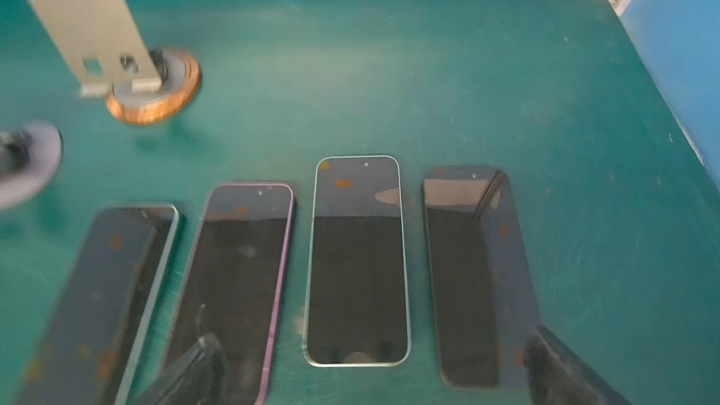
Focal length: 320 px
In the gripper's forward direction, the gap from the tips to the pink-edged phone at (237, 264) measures 12.2 centimetres.
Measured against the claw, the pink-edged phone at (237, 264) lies left.
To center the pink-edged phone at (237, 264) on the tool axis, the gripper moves 9.6 centimetres to the left and 8.3 centimetres down.
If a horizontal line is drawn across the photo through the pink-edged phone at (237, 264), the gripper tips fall below it.
